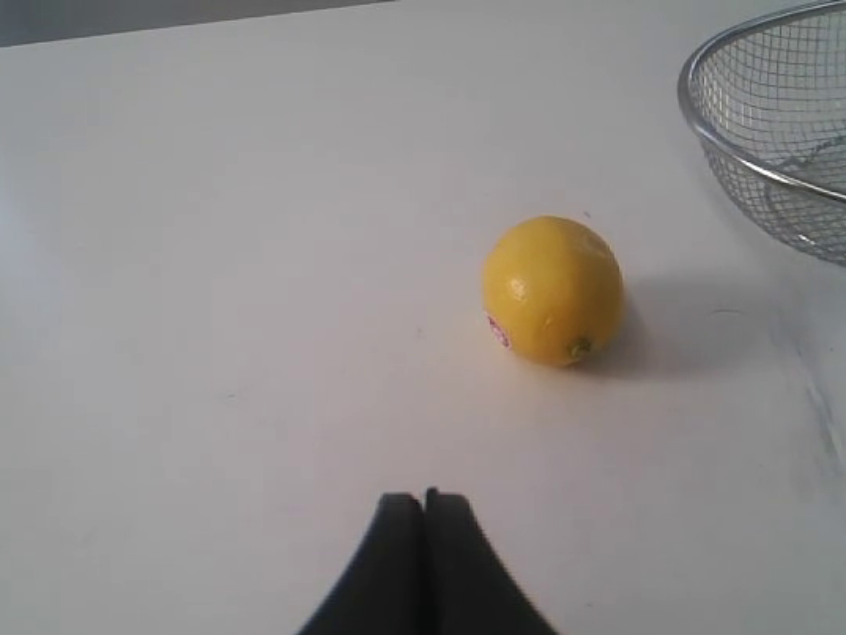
Estimate the position of the lemon with respect to the gripper's fingertips: three numbers x, y, z in centimeters, camera axes x right, y down, z forward.
Answer:
(5.0, -5.4, 16.8)
